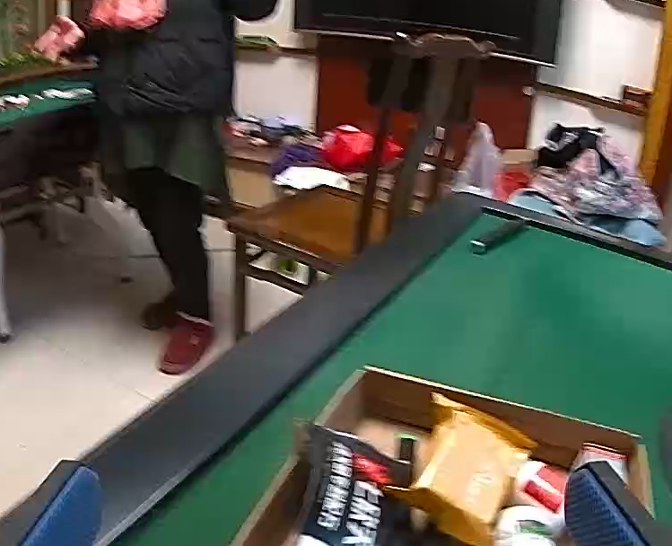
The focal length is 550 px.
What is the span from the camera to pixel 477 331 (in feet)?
1.638

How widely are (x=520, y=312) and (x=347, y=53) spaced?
7.463 feet

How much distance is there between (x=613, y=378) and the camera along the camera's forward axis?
1.454 ft

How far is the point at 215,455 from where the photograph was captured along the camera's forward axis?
1.096 feet

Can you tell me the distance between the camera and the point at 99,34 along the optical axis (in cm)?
129.7

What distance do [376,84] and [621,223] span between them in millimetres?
1301

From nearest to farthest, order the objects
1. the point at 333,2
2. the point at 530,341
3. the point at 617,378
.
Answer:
the point at 617,378, the point at 530,341, the point at 333,2

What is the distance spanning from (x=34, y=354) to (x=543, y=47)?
2.209 meters

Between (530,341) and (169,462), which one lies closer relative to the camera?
(169,462)

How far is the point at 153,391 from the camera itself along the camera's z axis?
1509 millimetres

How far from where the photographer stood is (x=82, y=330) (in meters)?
1.753

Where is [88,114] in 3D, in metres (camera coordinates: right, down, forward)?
(-0.756, -0.494, 1.526)

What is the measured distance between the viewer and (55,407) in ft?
4.624

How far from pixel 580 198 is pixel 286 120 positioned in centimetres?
159.9

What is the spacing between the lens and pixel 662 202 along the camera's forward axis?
199.9 centimetres

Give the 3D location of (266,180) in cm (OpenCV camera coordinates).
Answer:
(-30.2, -40.5, 239.0)

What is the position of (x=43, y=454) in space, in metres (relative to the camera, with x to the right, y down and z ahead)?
(-0.766, 0.465, 1.241)

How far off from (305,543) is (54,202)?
8.477 ft

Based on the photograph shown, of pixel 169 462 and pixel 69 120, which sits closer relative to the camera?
pixel 169 462

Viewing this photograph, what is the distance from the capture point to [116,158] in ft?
4.675

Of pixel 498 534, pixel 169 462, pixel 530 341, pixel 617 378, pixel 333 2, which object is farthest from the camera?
pixel 333 2

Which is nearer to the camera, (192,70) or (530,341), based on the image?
(530,341)

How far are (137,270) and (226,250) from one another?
377 mm
